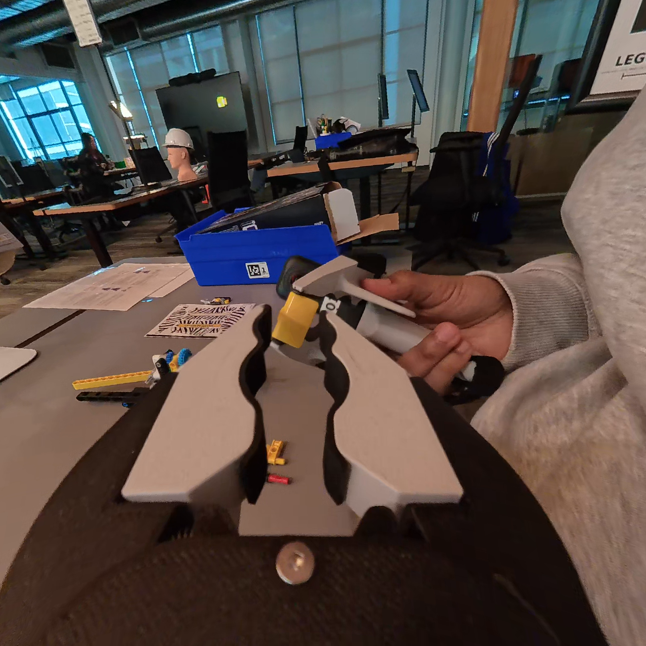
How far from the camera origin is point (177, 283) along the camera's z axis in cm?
65.7

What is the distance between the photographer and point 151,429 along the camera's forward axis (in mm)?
73

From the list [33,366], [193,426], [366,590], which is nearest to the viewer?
[366,590]

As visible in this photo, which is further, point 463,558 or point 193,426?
point 193,426

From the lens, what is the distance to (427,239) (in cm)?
255.5

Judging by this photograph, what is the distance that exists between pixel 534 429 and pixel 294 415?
192 millimetres

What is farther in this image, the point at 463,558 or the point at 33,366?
the point at 33,366

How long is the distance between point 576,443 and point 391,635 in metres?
0.176

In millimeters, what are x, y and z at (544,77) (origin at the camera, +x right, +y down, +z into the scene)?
(2719, -3043, 4427)

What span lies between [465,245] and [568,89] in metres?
3.356

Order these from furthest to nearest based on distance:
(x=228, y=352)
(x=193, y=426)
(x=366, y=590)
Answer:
1. (x=228, y=352)
2. (x=193, y=426)
3. (x=366, y=590)

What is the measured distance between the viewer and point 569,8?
4497 millimetres

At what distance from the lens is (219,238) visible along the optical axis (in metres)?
0.557

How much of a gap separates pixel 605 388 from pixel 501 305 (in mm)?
87

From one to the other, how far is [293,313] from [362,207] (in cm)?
235.3

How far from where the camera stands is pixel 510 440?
8.18 inches

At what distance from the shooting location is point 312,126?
8.193 feet

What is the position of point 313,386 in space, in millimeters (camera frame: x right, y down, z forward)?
(-12, 69, 345)

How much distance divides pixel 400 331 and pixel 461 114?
558.1 centimetres

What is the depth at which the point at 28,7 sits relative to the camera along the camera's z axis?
411.5 centimetres

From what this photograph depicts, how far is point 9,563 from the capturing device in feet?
0.668

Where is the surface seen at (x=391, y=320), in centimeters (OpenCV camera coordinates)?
(4.8, -0.1, 24.1)
